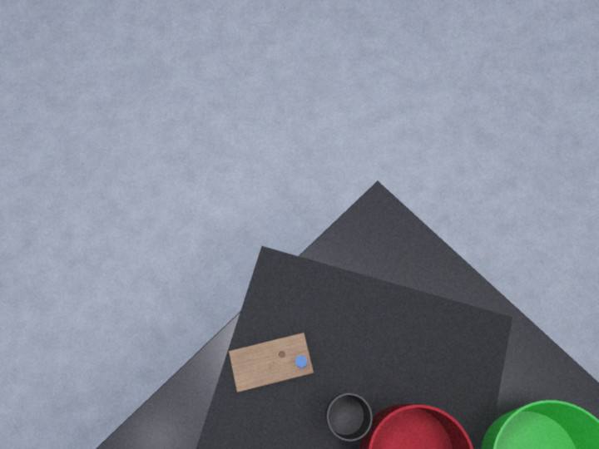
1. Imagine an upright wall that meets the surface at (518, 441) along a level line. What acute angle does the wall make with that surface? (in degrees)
90 degrees
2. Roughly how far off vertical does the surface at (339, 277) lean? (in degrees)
90 degrees
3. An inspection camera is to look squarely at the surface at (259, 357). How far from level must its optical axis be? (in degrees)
90 degrees
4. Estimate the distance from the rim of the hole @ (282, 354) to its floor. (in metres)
0.012 m
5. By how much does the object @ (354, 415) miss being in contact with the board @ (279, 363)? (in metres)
0.052 m
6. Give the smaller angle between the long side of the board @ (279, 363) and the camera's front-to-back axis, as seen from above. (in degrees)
77 degrees
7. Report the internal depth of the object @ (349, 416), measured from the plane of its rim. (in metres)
0.092 m
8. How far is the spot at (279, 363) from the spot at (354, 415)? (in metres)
0.150 m
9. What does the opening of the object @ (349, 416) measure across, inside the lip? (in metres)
0.063 m
